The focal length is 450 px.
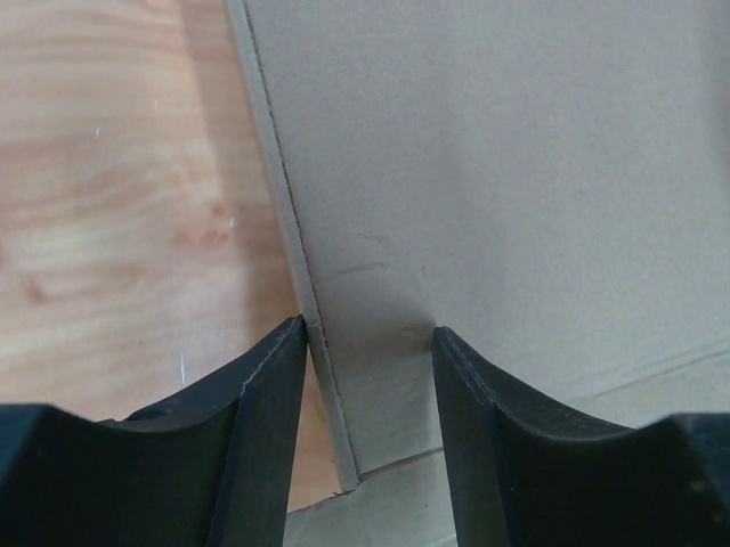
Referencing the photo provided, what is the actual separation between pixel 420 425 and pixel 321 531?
5.0cm

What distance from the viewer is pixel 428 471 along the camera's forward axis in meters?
0.158

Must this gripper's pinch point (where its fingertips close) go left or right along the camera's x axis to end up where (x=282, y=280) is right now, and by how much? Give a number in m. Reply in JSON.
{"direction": "left", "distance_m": 0.039}

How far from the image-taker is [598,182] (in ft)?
0.553

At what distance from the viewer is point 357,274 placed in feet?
0.501

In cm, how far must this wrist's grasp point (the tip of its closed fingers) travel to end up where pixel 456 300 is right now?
3.4

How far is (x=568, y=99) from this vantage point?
0.166 m

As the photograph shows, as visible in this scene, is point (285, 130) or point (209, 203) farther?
point (209, 203)

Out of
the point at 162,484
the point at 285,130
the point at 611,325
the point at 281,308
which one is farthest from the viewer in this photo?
the point at 281,308

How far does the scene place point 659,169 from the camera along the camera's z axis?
173 mm

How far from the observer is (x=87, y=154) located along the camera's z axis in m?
0.178

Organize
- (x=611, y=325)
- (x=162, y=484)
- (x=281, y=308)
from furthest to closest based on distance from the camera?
1. (x=281, y=308)
2. (x=611, y=325)
3. (x=162, y=484)

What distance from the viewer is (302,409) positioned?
0.657 feet

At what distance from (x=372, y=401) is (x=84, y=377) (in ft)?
0.397

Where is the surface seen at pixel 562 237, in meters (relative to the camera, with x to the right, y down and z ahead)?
(0.072, -0.015, 0.166)

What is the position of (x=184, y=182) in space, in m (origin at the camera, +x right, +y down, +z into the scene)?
(-0.079, -0.040, 0.187)

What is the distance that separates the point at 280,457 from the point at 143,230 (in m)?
0.123

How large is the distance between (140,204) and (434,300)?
0.415ft

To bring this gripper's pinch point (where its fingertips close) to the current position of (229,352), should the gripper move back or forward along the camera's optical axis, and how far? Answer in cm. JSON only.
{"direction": "forward", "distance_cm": 4.4}

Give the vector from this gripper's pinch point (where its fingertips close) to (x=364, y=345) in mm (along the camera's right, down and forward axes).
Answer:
(-2, 5, 4)

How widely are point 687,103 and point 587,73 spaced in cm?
4.5

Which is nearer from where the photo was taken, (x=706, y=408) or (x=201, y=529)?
(x=201, y=529)

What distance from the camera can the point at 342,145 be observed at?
0.496 feet

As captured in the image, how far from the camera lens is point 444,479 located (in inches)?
6.29

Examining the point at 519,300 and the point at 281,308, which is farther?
the point at 281,308

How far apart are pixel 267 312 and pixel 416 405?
0.079m

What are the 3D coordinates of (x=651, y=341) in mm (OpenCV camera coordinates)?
(110, 25, 173)
